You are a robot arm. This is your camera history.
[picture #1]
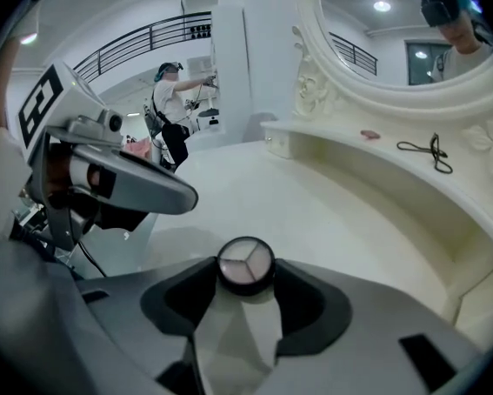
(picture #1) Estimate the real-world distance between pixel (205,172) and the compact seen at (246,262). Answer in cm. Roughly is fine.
27
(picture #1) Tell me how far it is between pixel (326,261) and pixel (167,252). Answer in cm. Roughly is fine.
17
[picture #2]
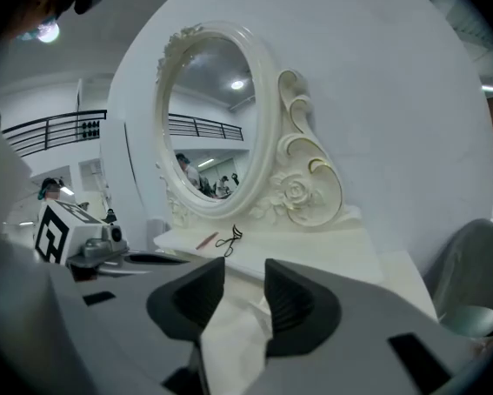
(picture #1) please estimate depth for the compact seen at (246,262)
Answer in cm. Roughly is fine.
10
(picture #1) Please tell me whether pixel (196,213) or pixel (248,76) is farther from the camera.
pixel (248,76)
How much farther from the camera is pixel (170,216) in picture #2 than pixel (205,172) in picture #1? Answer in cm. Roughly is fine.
25
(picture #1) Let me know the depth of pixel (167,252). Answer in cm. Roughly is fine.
14
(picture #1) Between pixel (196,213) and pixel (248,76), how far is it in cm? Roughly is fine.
115
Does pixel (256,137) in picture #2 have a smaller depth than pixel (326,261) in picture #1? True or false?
false
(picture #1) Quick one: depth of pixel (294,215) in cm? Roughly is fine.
16
